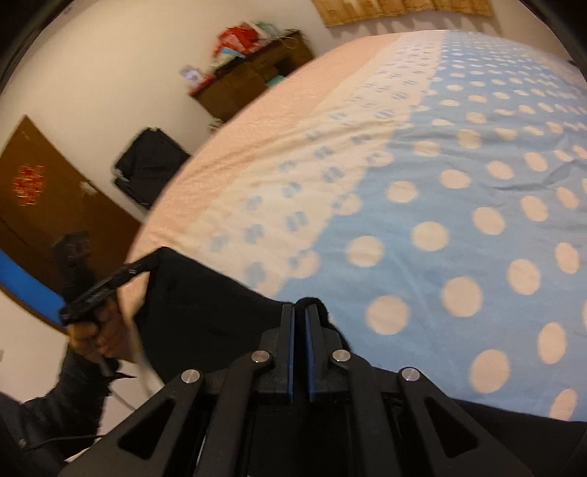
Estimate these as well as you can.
Tell me if the point at (x=316, y=161) is nearer to the camera than 10 centimeters. Yes or no? no
The point at (x=112, y=204) is how far from the camera (cm)? 137.4
Camera distance of the point at (x=147, y=196) (cm)? 154.0
Can you tell how far the point at (x=145, y=335) is from the camera (cm)? 21.5
